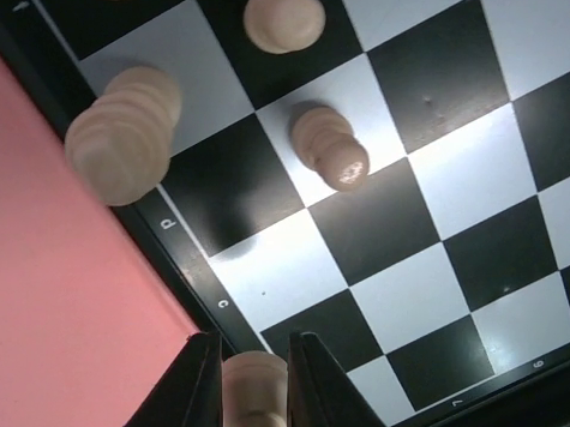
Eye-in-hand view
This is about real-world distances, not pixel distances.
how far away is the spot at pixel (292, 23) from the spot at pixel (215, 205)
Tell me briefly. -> It comes to 5.8 cm.
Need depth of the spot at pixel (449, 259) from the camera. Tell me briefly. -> It's about 15.1 cm away.
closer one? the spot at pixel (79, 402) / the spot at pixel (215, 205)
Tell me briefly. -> Looks like the spot at pixel (215, 205).
